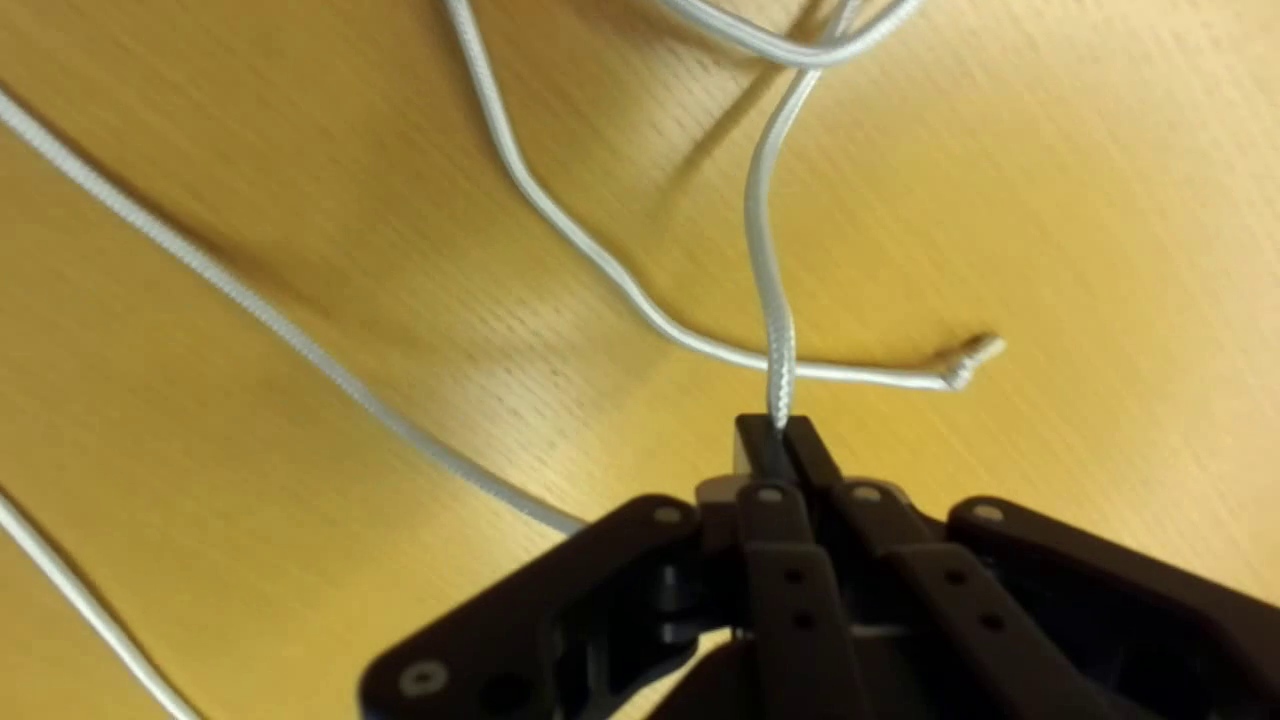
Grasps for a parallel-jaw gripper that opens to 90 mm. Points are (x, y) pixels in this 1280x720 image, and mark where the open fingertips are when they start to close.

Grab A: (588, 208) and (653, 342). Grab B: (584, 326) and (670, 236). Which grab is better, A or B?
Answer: B

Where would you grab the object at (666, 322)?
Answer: [[611, 325], [672, 271]]

